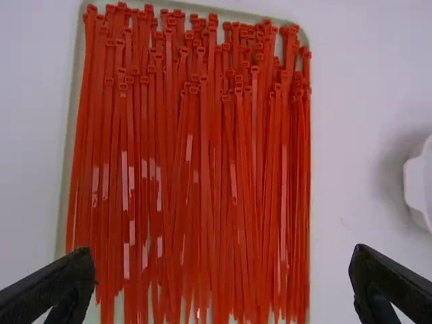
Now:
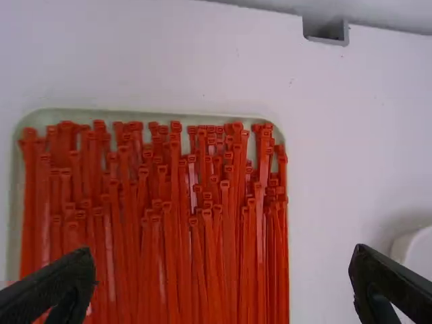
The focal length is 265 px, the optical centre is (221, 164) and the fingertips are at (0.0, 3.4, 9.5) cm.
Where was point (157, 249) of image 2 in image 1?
[193, 117]
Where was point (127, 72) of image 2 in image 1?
out of view
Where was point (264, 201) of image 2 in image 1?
[290, 90]
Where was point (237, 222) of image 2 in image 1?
[265, 104]
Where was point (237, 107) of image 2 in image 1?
[267, 10]
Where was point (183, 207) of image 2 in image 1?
[217, 86]
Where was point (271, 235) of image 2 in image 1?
[294, 119]
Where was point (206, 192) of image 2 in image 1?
[238, 74]
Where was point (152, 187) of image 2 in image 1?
[191, 66]
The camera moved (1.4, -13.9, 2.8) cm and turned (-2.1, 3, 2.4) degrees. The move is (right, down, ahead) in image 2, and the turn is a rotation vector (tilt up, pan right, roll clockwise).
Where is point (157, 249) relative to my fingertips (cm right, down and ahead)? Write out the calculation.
In image 1: (193, 117)
Lens distortion: small
With the camera's turn undone = (193, 117) rotated by (2.1, -3, -2.4) degrees = (176, 108)
Parallax in y = 108 - 249 = -141 px
Pixels from centre = 108 - 164 = -56 px
Depth = (focal length * move down - pixels from centre * move ahead) / parallax = (265 * (-13.9) - (-56) * 2.8) / (-141) = (-3683.5 - (-156.8)) / (-141) = -3526.7 / (-141) = 25.0 cm
Right of the camera = (x - centre x) * depth / focal length = (157 - 221) * 25.0 / 265 = -6.0 cm
Down from the camera = (y - centre y) * depth / focal length = (249 - 164) * 25.0 / 265 = 8.0 cm
From the fingertips = (right, down, depth) - fingertips = (-6.0, 8.0, 25.0) - (0.0, 3.4, 9.5) = (-6.0, 4.6, 15.5) cm
Would the fingertips close on that exact spot? no
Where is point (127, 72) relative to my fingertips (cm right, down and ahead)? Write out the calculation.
In image 1: out of view, so can't triangulate
Depth by eye ~ 26.6 cm
Right of the camera = (x - centre x) * depth / focal length = (127 - 221) * 26.6 / 265 = -9.4 cm
Down from the camera = (y - centre y) * depth / focal length = (72 - 164) * 26.6 / 265 = -9.2 cm
From the fingertips = (right, down, depth) - fingertips = (-9.4, -9.2, 26.6) - (0.0, 3.4, 9.5) = (-9.4, -12.6, 17.1) cm
Would the fingertips close on that exact spot? no
